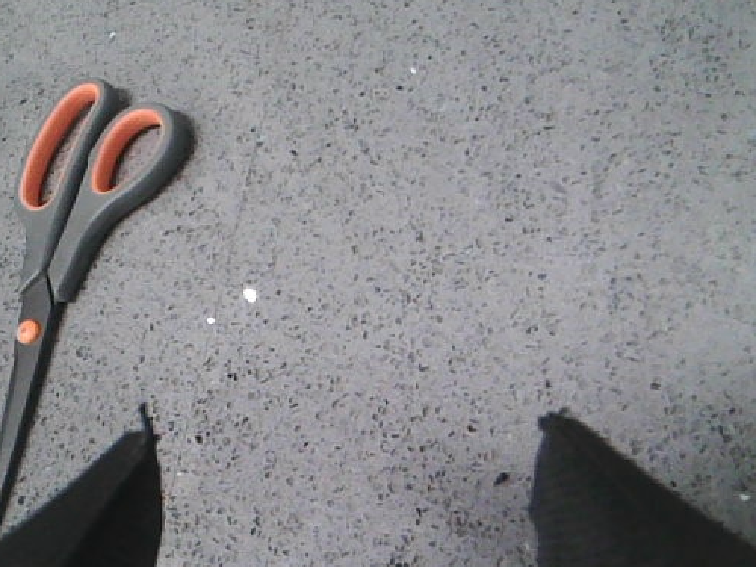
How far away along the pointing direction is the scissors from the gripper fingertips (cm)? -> 20.3
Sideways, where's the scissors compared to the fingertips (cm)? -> left: 11.6
